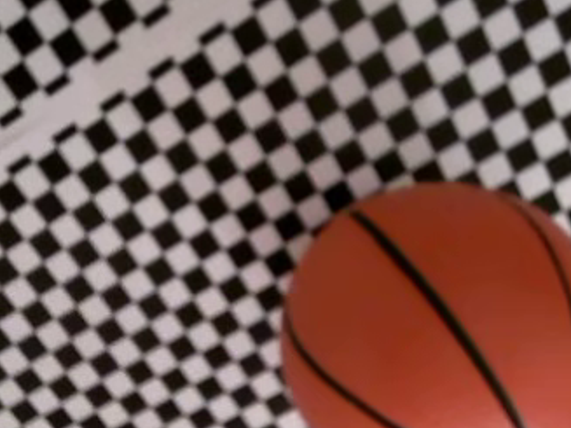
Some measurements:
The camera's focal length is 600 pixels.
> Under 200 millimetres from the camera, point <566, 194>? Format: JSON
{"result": true}
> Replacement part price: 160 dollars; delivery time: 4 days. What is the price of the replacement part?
The replacement part costs 160 dollars.
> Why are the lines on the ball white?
The lines on the ball are actually black, not white.
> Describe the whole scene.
A reddish-orange basketball with dark lines sits at the lower right, partly cut off by the edge of the photo. Behind it is a black and white checkered surface, with a plain pale strip crossing the upper left. The picture is slightly blurry.
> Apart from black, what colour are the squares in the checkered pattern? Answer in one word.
White
